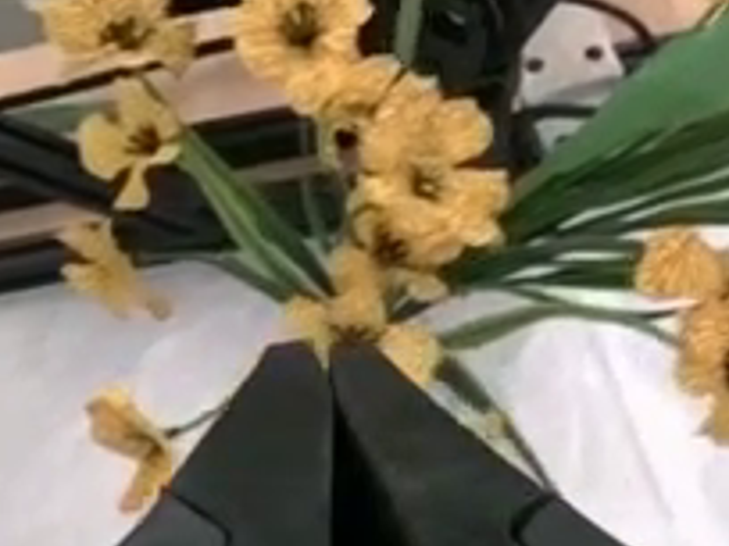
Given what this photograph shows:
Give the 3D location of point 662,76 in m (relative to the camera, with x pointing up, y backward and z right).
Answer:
(0.042, -0.256, 0.063)

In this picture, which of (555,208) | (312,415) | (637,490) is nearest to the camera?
(312,415)

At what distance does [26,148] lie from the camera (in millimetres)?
490

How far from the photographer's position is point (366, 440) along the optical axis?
0.277 feet

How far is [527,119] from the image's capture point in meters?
0.570

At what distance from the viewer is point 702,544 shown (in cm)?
47.4

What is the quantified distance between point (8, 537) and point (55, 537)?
0.021m

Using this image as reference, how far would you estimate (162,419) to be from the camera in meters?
0.521

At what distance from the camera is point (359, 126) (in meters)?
0.245

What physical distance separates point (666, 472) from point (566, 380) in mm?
56

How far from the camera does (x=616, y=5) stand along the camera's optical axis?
25.26 inches

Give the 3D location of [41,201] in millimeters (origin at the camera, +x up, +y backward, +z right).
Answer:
(37, -586, -169)

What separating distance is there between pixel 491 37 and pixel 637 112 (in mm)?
212

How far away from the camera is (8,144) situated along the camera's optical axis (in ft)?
1.591

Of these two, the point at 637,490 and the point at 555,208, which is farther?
the point at 637,490

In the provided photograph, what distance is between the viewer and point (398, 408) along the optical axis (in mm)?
90

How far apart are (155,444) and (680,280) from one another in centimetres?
12.6

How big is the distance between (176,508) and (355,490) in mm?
18

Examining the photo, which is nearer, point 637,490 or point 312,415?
point 312,415

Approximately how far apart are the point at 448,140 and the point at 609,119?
0.133 feet

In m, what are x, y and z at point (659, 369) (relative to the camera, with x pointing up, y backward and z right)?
(-0.041, -0.522, 0.125)

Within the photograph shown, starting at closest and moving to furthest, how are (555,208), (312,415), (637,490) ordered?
(312,415)
(555,208)
(637,490)
